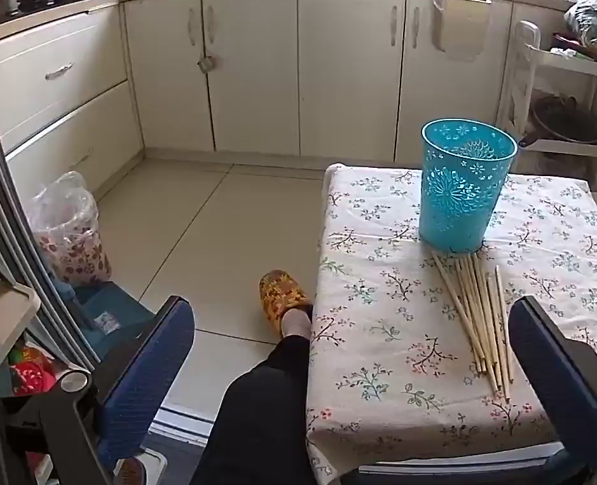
Q1. What's the camera's distance to the surface at (220, 92), in meters? Round it. Just the number.
A1. 1.4

Q2. is the surface at (591, 91) further away than 2 m from cam
A2. No.

Q3. How far is the surface at (89, 178) from me, looking through this camera, in meters? Round it. Just the number.
A3. 1.3

Q4. Tell me if the surface at (65, 116) is beyond 0.6 m from the camera.
A4. Yes.

Q5. distance from camera to the surface at (137, 18), in meters? Round it. Just the number.
A5. 1.3

